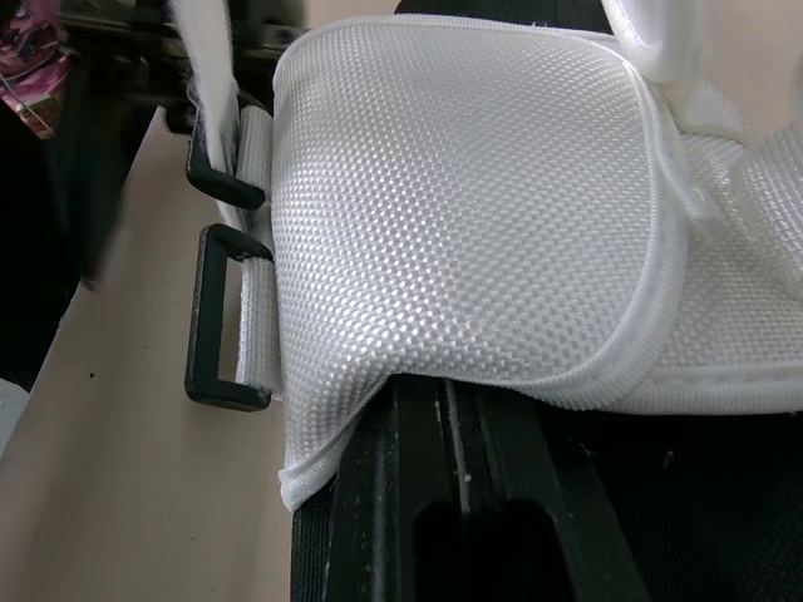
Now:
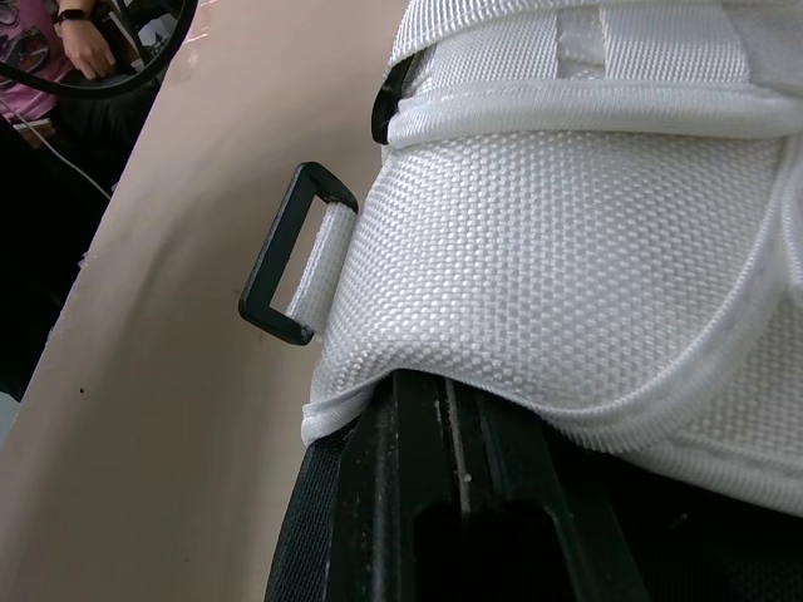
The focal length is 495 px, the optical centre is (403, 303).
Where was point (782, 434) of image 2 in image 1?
moved
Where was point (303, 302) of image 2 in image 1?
moved
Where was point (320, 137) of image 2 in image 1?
hidden
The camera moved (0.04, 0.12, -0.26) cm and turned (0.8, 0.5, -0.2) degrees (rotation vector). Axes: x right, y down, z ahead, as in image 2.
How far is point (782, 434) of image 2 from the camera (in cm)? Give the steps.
Same point in image 1: it moved, so can't triangulate
Depth ≈ 6.0 cm
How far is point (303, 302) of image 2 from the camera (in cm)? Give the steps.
Same point in image 1: it moved, so can't triangulate
Depth ≈ 7.8 cm
